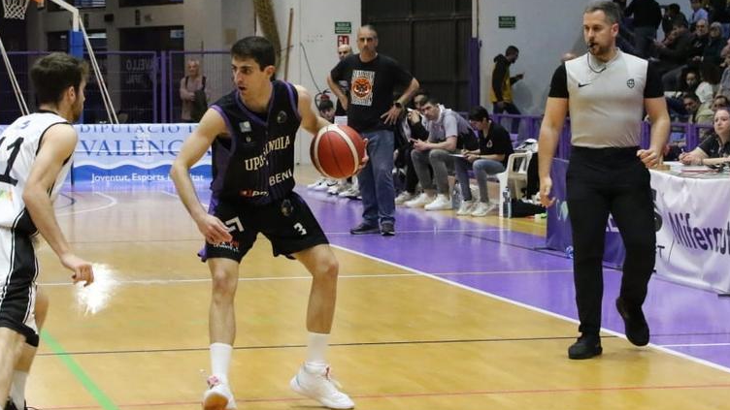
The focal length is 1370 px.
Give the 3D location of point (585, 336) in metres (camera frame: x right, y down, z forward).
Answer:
(1.16, 0.70, 7.30)

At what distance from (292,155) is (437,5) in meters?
23.6

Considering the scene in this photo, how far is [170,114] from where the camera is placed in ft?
80.6

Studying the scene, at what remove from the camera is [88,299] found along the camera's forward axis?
9.32 metres

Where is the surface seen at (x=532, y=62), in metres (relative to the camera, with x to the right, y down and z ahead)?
(3.25, -2.77, 26.63)

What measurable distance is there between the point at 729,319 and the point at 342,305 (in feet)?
8.06

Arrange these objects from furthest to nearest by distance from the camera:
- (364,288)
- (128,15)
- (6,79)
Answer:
1. (128,15)
2. (6,79)
3. (364,288)

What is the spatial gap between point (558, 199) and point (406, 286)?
2.75m

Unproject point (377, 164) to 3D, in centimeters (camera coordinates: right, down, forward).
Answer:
(12, -39, 1314)

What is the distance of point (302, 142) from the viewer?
25963 mm

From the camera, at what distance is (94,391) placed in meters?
6.38

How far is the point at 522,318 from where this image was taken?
8.59 meters

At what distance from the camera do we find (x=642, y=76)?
7.39 meters

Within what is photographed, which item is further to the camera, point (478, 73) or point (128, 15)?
point (128, 15)

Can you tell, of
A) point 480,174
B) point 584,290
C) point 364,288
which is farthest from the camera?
point 480,174

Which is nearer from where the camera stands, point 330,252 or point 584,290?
point 330,252

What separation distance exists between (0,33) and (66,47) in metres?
1.51

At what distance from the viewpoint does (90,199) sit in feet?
59.6

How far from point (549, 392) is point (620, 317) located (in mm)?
2314

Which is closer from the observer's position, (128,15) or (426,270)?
(426,270)

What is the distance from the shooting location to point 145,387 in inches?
255

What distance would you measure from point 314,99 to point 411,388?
19.3 meters

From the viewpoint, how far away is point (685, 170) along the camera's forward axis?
10.3 metres
